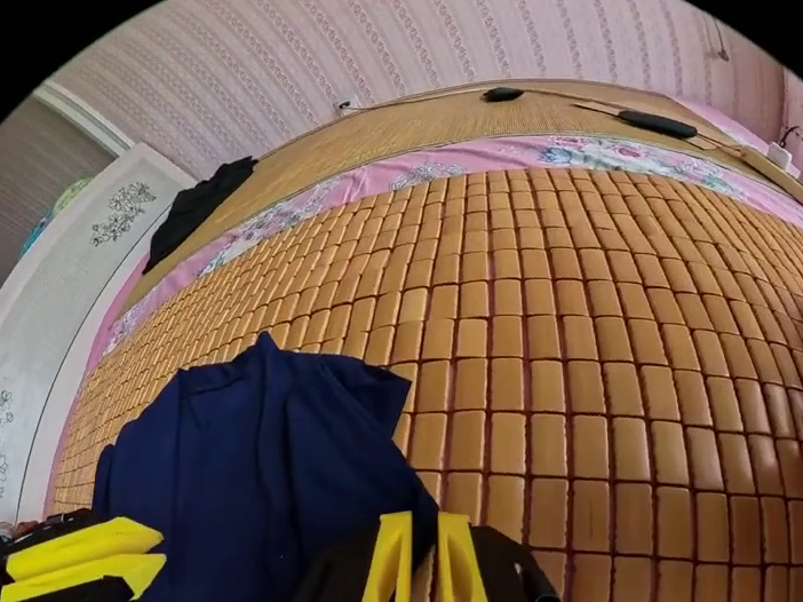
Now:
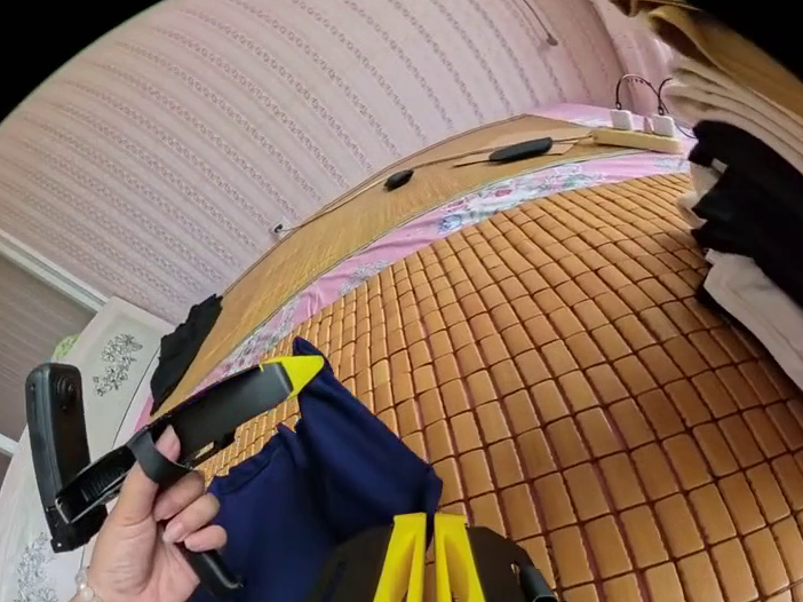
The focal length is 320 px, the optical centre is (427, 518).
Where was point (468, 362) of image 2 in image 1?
[539, 340]
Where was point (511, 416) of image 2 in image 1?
[577, 447]
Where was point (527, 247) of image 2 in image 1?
[651, 226]
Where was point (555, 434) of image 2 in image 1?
[623, 500]
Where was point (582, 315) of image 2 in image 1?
[702, 348]
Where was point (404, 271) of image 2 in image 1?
[482, 186]
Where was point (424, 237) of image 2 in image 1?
[519, 159]
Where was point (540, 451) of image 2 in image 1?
[598, 516]
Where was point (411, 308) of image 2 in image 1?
[479, 233]
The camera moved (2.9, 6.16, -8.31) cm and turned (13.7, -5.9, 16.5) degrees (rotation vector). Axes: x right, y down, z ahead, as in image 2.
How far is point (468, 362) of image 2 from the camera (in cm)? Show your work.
Match in image 1: (539, 340)
Lens distortion: too large to triangulate
Depth by eye ~ 31.0 cm
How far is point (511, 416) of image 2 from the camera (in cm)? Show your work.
Match in image 1: (577, 447)
Lens distortion: too large to triangulate
Depth by eye ~ 26.8 cm
